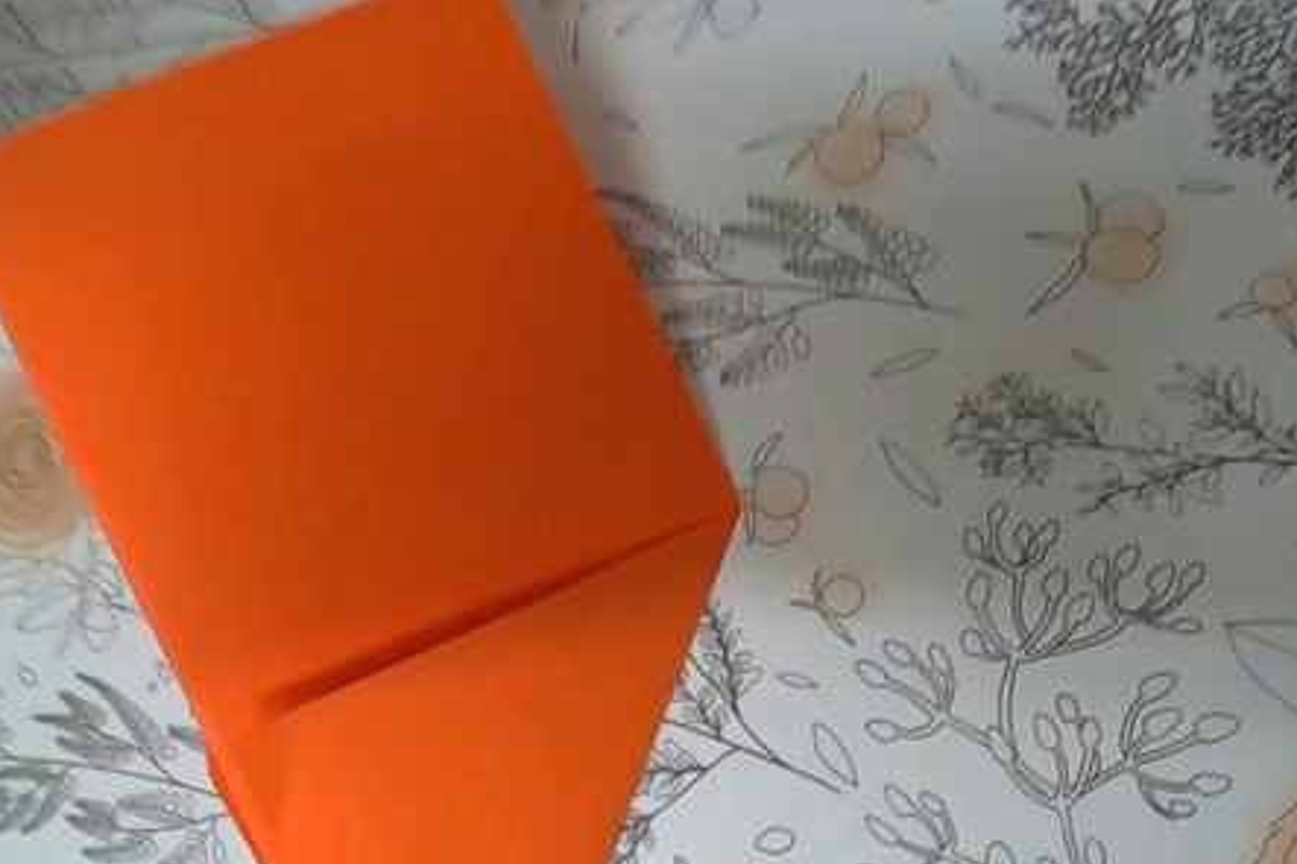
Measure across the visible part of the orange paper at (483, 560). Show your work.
True span ≈ 9.6 cm
Opposite edges: (192, 698), (716, 451)
Apparent span = √((716 − 192)² + (698 − 451)²) = 579 px
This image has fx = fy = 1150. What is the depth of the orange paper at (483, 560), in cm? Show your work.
Depth = focal length × true span ÷ apparent span = 1150 × 9.6 ÷ 579 = 19.1 cm
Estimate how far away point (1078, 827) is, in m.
0.17
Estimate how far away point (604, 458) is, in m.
0.20
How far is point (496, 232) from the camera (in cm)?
19.5
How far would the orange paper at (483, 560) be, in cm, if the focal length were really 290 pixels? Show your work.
Depth = focal length × true span ÷ apparent span = 290 × 9.6 ÷ 579 = 4.8 cm
